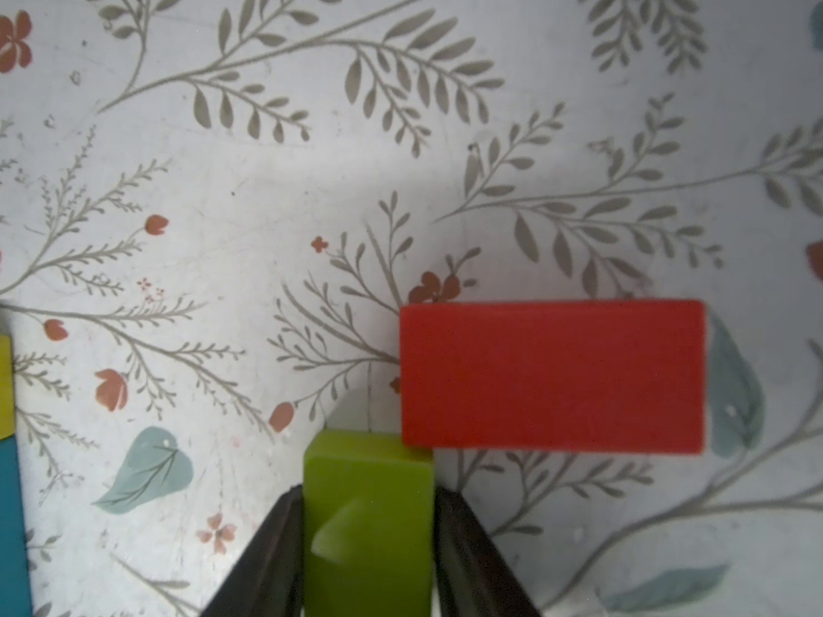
[INFO] the lime green block at 368,549 camera depth: 8.5 centimeters.
[INFO] the lime green block at 368,549 L-R distance from jaws: Left by 0.2 centimeters.
